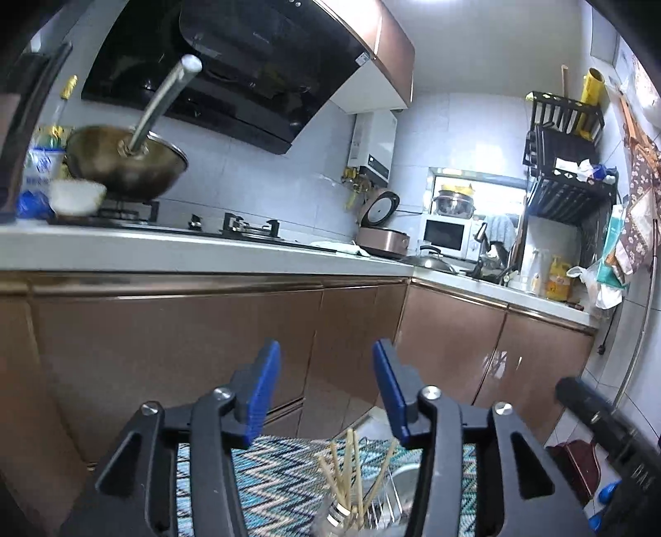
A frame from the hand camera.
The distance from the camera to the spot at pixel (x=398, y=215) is 1.666 metres.
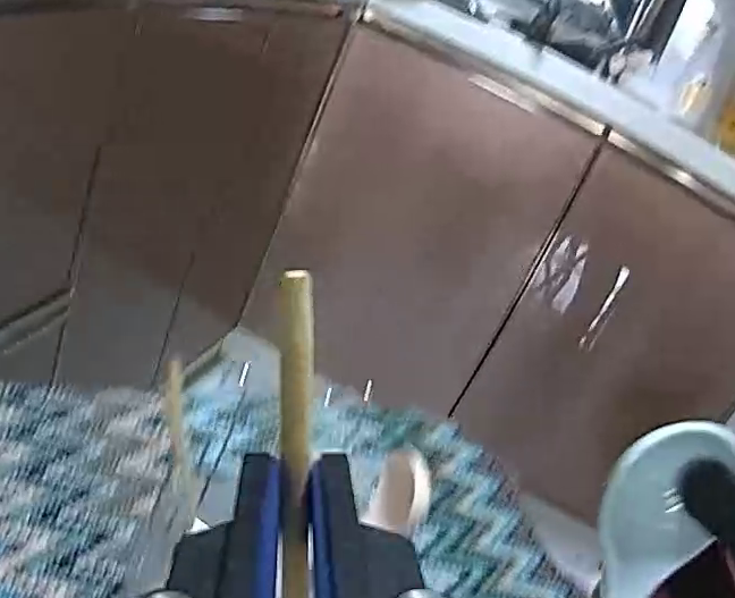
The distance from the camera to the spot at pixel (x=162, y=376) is 1.133 metres.
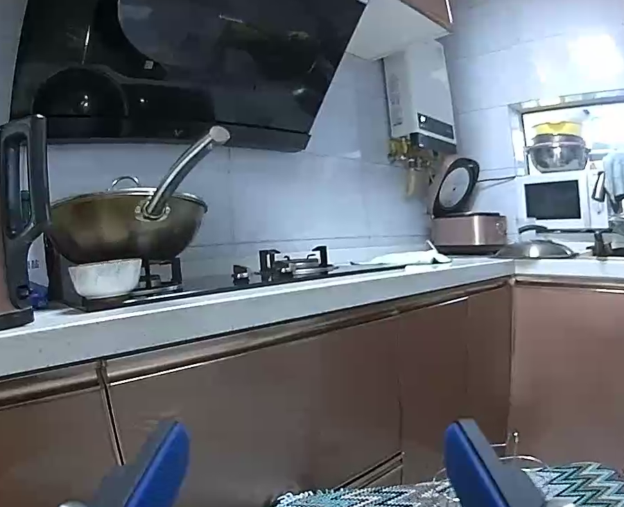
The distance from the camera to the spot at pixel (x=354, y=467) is 0.739 metres.
